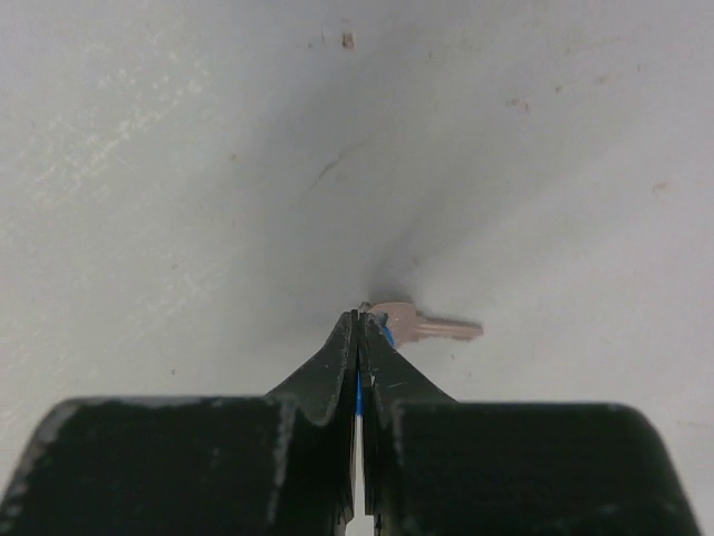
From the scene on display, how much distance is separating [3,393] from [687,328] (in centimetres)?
29.2

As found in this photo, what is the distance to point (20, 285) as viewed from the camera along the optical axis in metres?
0.133

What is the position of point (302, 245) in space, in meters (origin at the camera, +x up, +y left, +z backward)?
(0.009, 0.020, -0.148)

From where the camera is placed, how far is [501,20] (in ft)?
0.425

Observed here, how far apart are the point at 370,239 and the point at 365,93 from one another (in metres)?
0.048

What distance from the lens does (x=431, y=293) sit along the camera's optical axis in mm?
169

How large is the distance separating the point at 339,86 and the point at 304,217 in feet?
0.137

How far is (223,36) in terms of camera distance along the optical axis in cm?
11.6

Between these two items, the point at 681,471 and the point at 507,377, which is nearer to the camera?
the point at 507,377

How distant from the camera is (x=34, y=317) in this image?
13.9 cm

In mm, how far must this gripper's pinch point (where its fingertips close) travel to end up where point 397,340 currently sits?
29

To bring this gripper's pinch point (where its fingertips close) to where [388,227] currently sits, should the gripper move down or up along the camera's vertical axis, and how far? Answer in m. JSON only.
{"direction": "up", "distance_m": 0.032}

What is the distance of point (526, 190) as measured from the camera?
6.20 inches

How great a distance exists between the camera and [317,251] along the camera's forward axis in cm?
15.0

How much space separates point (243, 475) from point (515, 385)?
0.194 meters

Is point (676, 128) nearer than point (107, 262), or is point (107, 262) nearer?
point (107, 262)

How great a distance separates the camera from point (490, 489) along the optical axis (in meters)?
0.030

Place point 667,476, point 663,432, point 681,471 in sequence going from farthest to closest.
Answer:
point 681,471 > point 663,432 > point 667,476

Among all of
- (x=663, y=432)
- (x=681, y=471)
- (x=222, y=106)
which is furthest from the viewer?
(x=681, y=471)

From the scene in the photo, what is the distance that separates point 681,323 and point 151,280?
0.773ft

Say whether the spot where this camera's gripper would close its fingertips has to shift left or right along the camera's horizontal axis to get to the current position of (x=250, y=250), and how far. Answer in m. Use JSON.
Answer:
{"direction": "left", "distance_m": 0.036}

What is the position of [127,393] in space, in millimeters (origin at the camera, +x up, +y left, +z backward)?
(-45, 86, -159)

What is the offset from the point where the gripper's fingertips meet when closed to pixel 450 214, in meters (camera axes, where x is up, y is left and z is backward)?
(0.037, -0.032, -0.006)

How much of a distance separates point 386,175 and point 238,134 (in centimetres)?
4.8

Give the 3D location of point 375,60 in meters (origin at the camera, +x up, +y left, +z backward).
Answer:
(0.061, -0.004, -0.127)

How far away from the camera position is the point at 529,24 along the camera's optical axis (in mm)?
132
